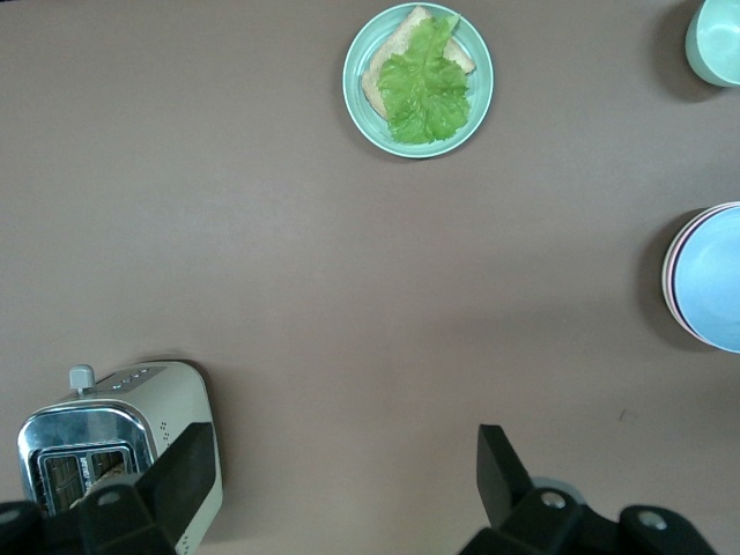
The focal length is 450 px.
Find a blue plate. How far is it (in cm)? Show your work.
Position in the image: (708, 266)
Endpoints: (707, 220), (707, 342)
Apparent size = 342 - 220 = 122 px
True size ≈ 16.5 cm
Distance from the camera = focal length * true size / apparent size = 450 * 16.5 / 122 = 60.9 cm
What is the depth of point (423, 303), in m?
0.646
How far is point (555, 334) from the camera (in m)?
0.650
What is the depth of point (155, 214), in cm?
63.6
